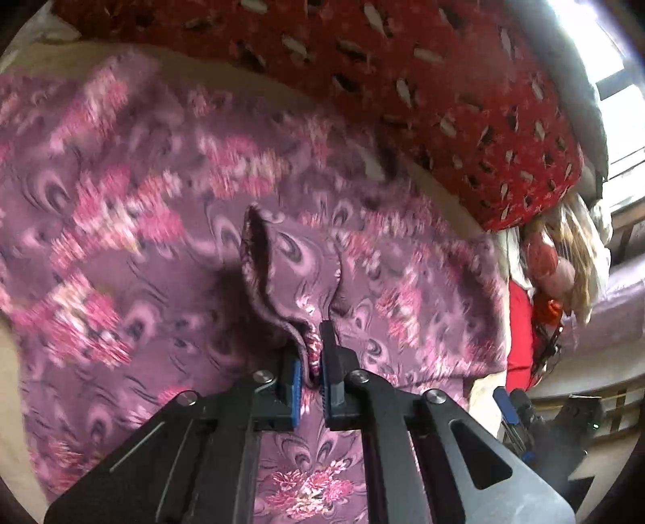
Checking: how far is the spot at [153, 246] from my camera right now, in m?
Roughly 0.116 m

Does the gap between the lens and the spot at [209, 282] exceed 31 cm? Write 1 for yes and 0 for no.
0

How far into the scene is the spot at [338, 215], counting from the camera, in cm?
Roughly 18.3 cm

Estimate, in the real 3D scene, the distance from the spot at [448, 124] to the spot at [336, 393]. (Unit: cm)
Roughly 35.1 cm

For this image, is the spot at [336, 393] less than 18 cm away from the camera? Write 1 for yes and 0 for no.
1

